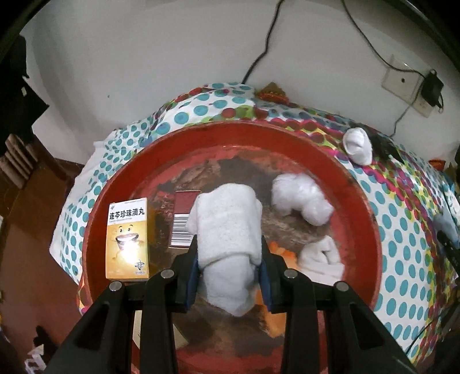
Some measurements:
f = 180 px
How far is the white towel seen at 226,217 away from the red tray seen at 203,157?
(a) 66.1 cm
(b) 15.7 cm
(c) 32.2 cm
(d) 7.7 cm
(b)
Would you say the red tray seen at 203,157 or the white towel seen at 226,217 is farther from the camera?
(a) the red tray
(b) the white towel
(a)
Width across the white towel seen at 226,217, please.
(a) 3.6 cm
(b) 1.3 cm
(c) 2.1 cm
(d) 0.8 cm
(a)
